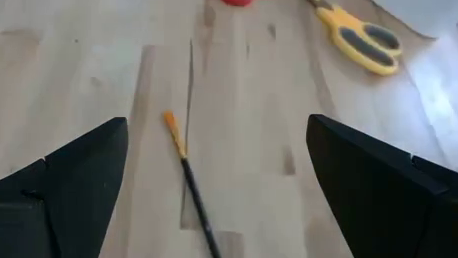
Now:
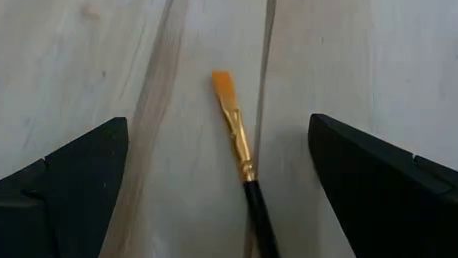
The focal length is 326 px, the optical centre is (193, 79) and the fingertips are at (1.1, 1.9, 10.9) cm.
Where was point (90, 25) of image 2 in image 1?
[96, 89]
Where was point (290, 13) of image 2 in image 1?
[200, 83]
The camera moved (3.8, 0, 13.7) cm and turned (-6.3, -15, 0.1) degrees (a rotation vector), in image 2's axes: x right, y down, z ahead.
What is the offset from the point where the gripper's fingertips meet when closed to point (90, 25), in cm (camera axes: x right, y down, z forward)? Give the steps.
Same point in image 1: (96, 89)
Lens distortion: small
Corrected for the turn = (96, 89) rotated by (6.3, 15, -0.1) degrees = (184, 53)
Parallax in x = 184 − 90 = 94 px
Pixels from centre = 184 − 193 = -9 px
Depth = (focal length × move right − pixels from centre × move ahead) / parallax = (326 × 3.8 − (-9) × 13.7) / 94 = (1238.8 − (-123.3)) / 94 = 1362.1 / 94 = 14.5 cm
Right of the camera = (x − centre x) × depth / focal length = (90 − 193) × 14.5 / 326 = -4.6 cm
Down from the camera = (y − centre y) × depth / focal length = (25 − 79) × 14.5 / 326 = -2.4 cm
From the fingertips = (right, down, depth) − fingertips = (-4.6, -2.4, 14.5) − (1.1, 1.9, 10.9) = (-5.7, -4.3, 3.6) cm
Between the fingers? no
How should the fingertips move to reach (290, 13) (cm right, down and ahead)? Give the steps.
Same point in image 1: (200, 83)
Lens distortion: small
Corrected for the turn = (200, 83) rotated by (6.3, 15, -0.1) degrees = (288, 46)
Parallax in y = 46 − 13 = 33 px
Pixels from centre = 46 − 79 = -33 px
Depth = (focal length × move down − pixels from centre × move ahead) / parallax = (326 × 0 − (-33) × 13.7) / 33 = (0 − (-452.1)) / 33 = 452.1 / 33 = 13.7 cm
Right of the camera = (x − centre x) × depth / focal length = (290 − 193) × 13.7 / 326 = 4.1 cm
Down from the camera = (y − centre y) × depth / focal length = (13 − 79) × 13.7 / 326 = -2.8 cm
From the fingertips = (right, down, depth) − fingertips = (4.1, -2.8, 13.7) − (1.1, 1.9, 10.9) = (3.0, -4.7, 2.8) cm
Between the fingers? no
